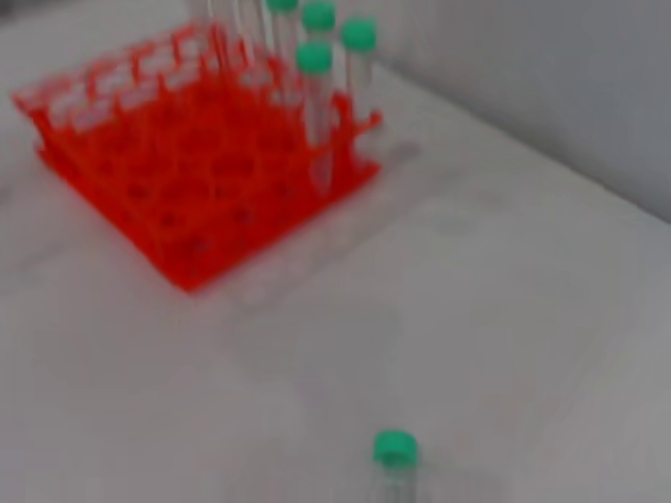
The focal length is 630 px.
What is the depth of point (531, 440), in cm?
33.3
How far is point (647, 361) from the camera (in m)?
0.37
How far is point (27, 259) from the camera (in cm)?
42.4
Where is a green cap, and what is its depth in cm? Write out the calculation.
Location: (394, 450)
Edge pixels: (373, 449), (417, 449)
Size in the image = 417 − 373 = 44 px
Physical size ≈ 2.2 cm
Distance = focal length × physical size / size in the image = 630 × 2.2 / 44 = 31.5 cm
